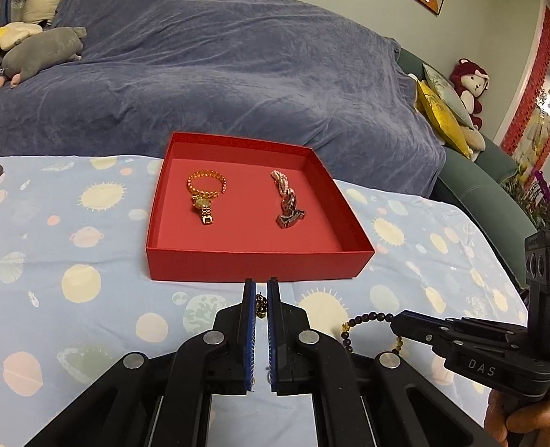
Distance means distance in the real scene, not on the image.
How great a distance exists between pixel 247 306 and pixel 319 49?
1.376 metres

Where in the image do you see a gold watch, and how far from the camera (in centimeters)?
(206, 195), 34.4 centimeters

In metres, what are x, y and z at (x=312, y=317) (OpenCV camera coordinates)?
(0.040, 0.098, 0.256)

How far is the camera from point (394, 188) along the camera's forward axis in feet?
3.427

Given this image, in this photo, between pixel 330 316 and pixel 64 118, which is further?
pixel 64 118

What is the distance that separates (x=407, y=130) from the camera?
105.9 centimetres

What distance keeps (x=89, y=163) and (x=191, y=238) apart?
0.742ft

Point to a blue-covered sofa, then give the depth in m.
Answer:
[199, 68], 0.871 m

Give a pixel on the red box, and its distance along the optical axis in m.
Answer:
[258,266], 0.248 m

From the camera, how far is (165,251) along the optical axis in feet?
0.683

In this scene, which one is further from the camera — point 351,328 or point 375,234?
point 375,234

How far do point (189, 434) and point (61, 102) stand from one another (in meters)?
0.947

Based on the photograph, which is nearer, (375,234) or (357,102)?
(375,234)

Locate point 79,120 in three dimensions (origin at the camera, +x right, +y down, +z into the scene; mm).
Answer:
(-620, -333, 603)

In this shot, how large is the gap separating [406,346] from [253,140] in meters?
0.375

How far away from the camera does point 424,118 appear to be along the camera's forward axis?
117.0 cm

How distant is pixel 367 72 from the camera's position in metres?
1.189

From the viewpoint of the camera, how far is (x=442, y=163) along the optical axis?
1091 millimetres

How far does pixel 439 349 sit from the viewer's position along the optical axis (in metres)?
0.140

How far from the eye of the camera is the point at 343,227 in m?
0.343
